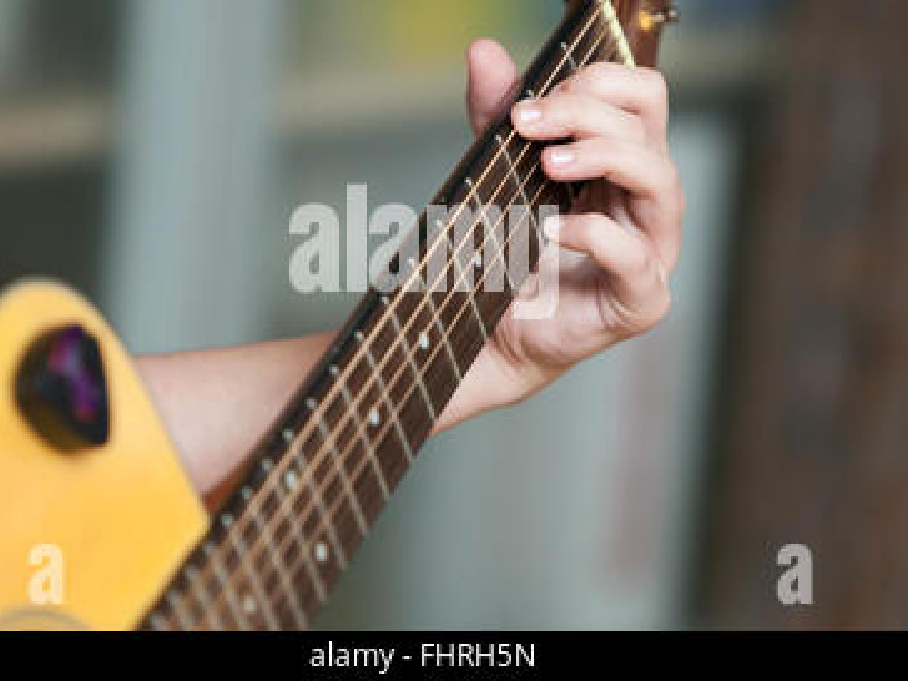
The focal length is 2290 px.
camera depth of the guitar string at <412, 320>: 111.6 cm
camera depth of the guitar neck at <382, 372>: 109.5 cm
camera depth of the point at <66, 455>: 102.0 cm
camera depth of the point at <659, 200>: 126.7 cm
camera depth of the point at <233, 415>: 124.8 cm
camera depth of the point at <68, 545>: 101.9 cm
